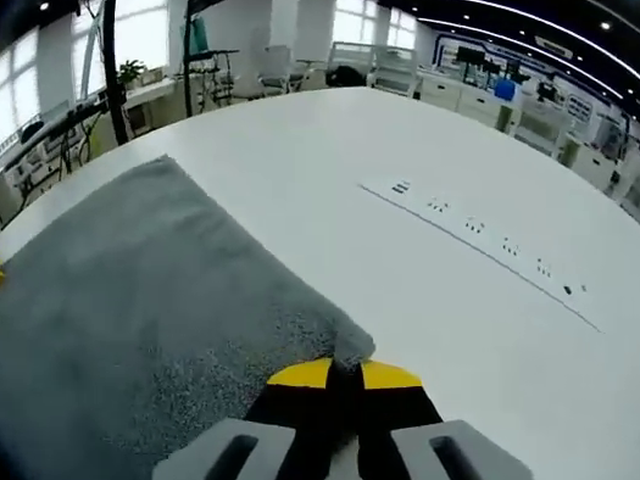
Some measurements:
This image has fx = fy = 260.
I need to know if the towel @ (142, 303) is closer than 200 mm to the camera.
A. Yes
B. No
A. Yes
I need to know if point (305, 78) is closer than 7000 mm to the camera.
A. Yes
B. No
A. Yes
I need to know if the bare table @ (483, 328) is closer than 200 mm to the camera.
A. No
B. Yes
B. Yes
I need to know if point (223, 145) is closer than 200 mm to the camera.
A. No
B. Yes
A. No
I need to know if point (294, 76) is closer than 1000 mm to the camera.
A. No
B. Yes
A. No
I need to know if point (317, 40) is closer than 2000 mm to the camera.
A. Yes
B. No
B. No
